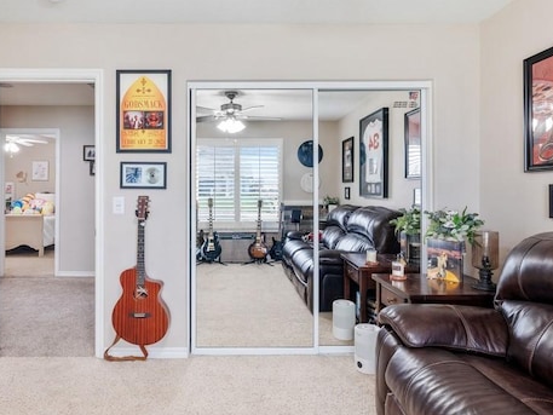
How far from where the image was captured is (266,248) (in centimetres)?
324

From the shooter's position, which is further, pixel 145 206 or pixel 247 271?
pixel 247 271

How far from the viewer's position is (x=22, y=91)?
410cm

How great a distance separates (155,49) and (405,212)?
7.48ft

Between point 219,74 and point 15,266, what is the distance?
4.86 m

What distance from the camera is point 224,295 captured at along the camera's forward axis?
304 cm

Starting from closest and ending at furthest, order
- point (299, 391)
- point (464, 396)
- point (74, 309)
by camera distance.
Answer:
point (464, 396) < point (299, 391) < point (74, 309)

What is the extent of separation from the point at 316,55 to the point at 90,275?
415 centimetres

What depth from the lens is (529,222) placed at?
8.23 feet

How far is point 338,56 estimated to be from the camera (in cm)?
280

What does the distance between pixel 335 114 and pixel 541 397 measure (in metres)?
2.08

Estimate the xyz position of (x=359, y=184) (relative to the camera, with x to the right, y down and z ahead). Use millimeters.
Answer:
(672, -196, 3192)

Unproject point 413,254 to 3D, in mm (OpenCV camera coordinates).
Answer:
(1016, 351, 3001)

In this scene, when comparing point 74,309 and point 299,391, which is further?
point 74,309

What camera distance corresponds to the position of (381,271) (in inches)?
119

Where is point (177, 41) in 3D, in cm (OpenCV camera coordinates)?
(-74, -123, 265)

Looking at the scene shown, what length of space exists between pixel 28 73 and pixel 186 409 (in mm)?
2519

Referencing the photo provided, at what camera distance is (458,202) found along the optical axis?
9.76ft

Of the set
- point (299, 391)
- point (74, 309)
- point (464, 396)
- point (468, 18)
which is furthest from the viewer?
point (74, 309)

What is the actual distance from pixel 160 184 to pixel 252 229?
90 cm

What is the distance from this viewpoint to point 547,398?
5.02ft

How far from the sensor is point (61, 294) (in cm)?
413

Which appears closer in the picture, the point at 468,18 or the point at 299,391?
the point at 299,391
